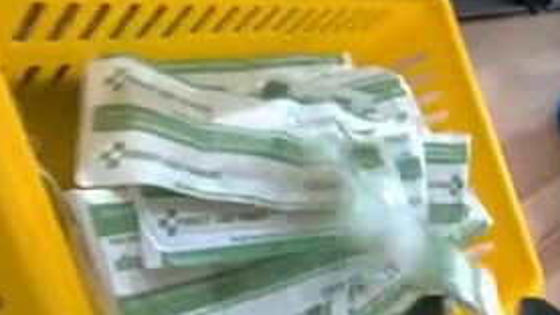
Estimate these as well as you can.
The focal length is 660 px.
What is the distance between the blurred green-white strip packet seen at (375, 213) and the surface at (209, 61), measured point to point? Reply in plain English. -> The distance from the blurred green-white strip packet seen at (375, 213) to the surface at (209, 61) is 5.8 centimetres.
I'm trying to figure out if the blurred green-white strip packet seen at (375, 213) or the surface at (510, 126) is closer to the camera. Which? Reply in plain English. -> Looking at the blurred green-white strip packet seen at (375, 213) and the surface at (510, 126), the camera sits closer to the blurred green-white strip packet seen at (375, 213).
Could you estimate how far the surface at (265, 235) is from the camera? Reply in plain English. -> From the viewpoint of this photo, the surface at (265, 235) is 15.6 centimetres away.
Tell me the distance from the viewpoint to the surface at (457, 152). Reply in plain English. -> Looking through the camera, the surface at (457, 152) is about 19.7 centimetres away.
